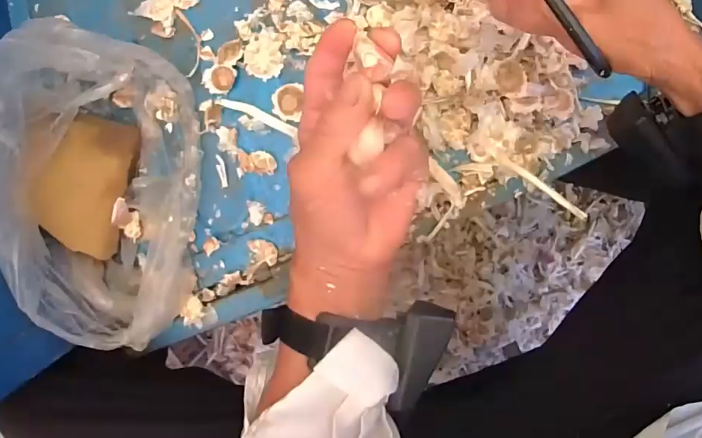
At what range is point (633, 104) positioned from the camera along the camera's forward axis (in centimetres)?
24.3

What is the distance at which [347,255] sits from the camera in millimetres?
250

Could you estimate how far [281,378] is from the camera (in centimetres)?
26.5

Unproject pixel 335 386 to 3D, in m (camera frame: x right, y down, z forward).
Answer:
(-0.009, 0.093, 0.241)

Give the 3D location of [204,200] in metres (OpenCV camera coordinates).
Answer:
(-0.110, -0.012, 0.335)

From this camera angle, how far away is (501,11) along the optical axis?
0.726 feet

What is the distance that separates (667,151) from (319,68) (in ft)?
0.716

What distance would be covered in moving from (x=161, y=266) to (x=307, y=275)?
4.48 inches

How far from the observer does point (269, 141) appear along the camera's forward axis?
332 millimetres

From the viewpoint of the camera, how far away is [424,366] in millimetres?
276

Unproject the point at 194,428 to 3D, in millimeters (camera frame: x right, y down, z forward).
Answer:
(-109, 149, 286)

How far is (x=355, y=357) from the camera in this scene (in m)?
0.244

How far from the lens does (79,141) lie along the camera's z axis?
11.37 inches

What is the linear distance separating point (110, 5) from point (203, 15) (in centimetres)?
8.9

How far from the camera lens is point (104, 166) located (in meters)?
0.294
